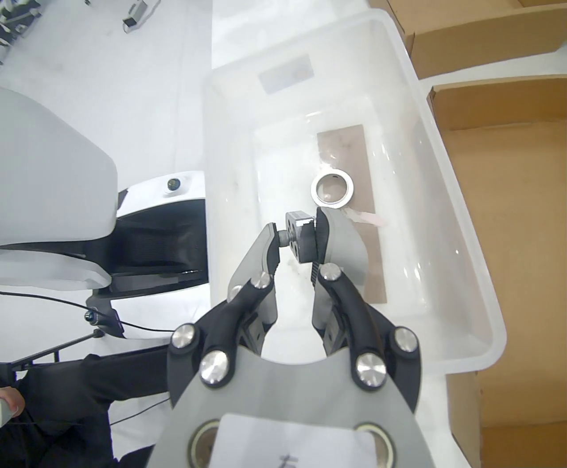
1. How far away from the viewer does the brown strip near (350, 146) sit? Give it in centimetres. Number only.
26.9
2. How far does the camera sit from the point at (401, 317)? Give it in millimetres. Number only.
218
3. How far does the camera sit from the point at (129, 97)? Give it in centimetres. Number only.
137.3
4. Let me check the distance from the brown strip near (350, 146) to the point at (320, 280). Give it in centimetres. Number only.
22.5
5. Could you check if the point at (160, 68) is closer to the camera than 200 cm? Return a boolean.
True
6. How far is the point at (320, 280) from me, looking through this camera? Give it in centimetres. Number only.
8.8
